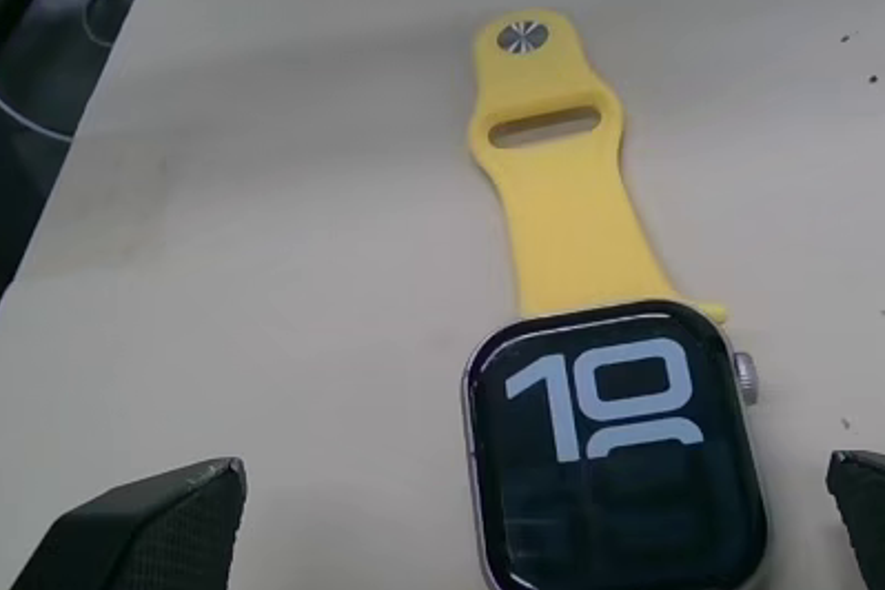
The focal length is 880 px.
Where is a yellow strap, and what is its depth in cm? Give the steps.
Pixel: (575, 231)
Opposite edges: (496, 186), (617, 149)
Size in pixels = sqrt((617 - 496)^2 + (186 - 149)^2) = 127 px
Real size ≈ 2.1 cm
Depth = focal length * real size / size in pixels = 880 * 2.1 / 127 = 14.6 cm
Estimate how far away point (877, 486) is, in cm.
9.1
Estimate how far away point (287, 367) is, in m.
0.14
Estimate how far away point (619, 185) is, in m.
0.14
